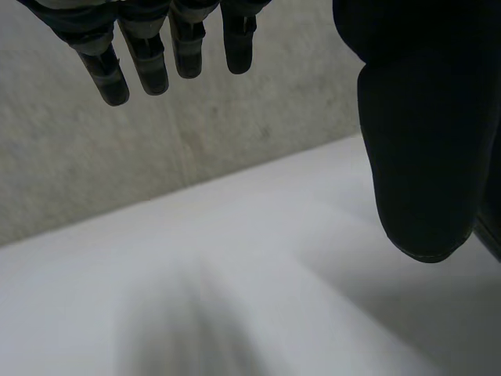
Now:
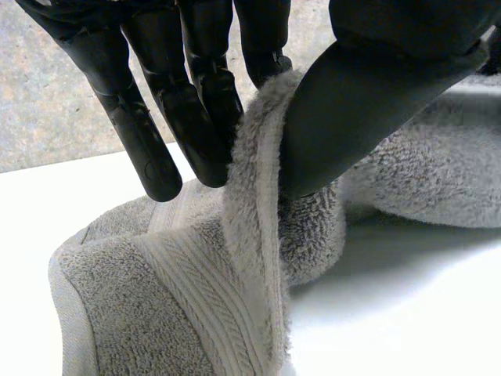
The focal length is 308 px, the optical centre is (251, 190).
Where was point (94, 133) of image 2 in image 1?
[91, 193]
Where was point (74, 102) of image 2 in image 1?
[67, 164]
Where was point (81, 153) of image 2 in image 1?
[80, 216]
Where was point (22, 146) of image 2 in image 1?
[18, 218]
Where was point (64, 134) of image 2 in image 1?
[60, 198]
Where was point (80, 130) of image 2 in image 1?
[76, 192]
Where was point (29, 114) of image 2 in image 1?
[21, 184]
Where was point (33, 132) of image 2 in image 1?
[27, 202]
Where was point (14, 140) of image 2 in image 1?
[9, 213]
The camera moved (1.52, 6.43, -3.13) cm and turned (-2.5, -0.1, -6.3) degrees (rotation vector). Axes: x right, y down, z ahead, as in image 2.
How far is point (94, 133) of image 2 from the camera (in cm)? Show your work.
In image 1: (91, 193)
Lens distortion: small
Without the rotation = (91, 193) rotated by (2.5, 0.1, 6.3) degrees = (93, 162)
Disparity in y = 162 - 133 = 29 px
Pixels from centre = 162 - 190 = -28 px
Depth = (focal length * move down - pixels from centre * move ahead) / disparity = (308 * 6.43 - (-28) * (-3.13)) / 29 = (1980.44 - 87.64) / 29 = 1892.8 / 29 = 65.3 cm
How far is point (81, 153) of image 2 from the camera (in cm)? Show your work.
In image 1: (80, 216)
Lens distortion: small
Without the rotation = (80, 216) rotated by (2.5, 0.1, 6.3) degrees = (80, 184)
Disparity in y = 184 - 153 = 31 px
Pixels from centre = 184 - 190 = -6 px
Depth = (focal length * move down - pixels from centre * move ahead) / disparity = (308 * 6.43 - (-6) * (-3.13)) / 31 = (1980.44 - 18.78) / 31 = 1961.66 / 31 = 63.3 cm
